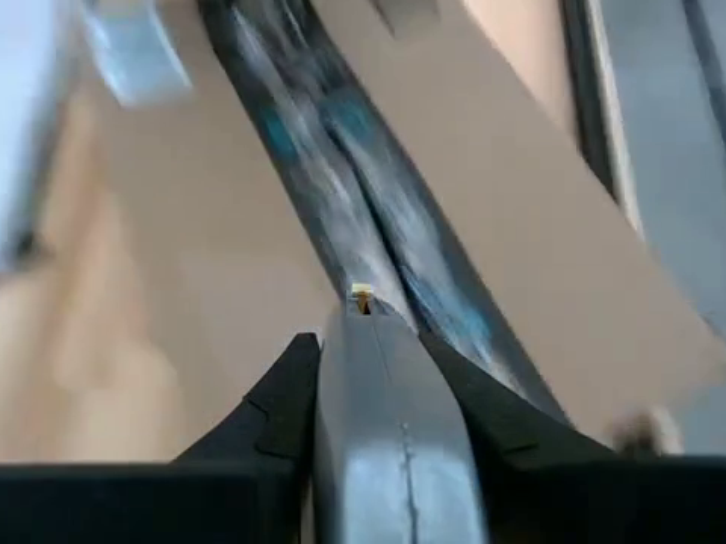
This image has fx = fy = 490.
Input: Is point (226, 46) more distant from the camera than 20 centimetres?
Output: Yes
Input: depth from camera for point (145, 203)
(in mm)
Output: It's 413 millimetres away.
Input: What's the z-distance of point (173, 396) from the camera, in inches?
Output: Looks like 13.7 inches.
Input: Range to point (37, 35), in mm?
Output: 479 millimetres.
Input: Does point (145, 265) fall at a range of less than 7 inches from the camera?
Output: No
